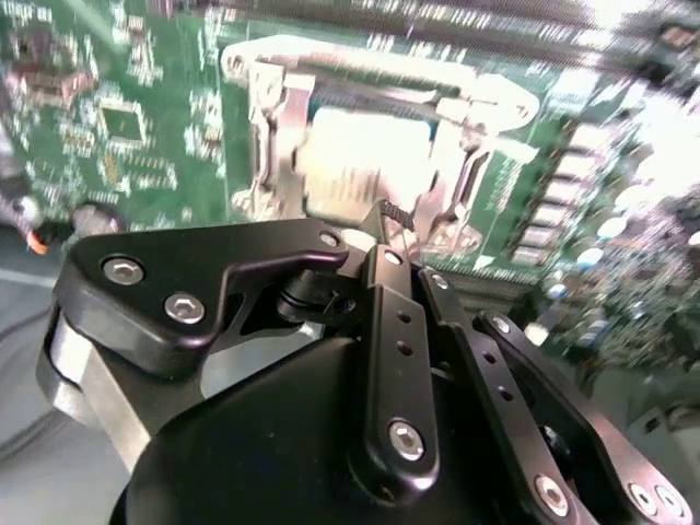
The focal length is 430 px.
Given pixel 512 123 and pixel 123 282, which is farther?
pixel 512 123

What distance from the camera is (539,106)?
137 millimetres

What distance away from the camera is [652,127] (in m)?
0.138

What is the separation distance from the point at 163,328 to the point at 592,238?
161mm

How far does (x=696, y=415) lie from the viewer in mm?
170

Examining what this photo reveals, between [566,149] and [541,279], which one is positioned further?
[541,279]

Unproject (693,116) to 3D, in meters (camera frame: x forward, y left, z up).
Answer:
(0.134, -0.108, 0.045)

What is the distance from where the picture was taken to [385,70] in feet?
0.440

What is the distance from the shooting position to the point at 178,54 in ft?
0.461

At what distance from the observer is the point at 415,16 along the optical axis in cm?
12.3

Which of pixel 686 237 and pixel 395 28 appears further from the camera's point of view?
pixel 686 237

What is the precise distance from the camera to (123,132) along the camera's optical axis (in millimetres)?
163

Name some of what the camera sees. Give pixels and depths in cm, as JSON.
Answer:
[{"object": "cpu cover", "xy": [273, 120], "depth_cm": 14.6}]

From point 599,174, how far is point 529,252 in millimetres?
37

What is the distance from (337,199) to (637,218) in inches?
4.42

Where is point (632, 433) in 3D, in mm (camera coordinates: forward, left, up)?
(189, -126, -77)

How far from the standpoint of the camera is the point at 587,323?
194mm
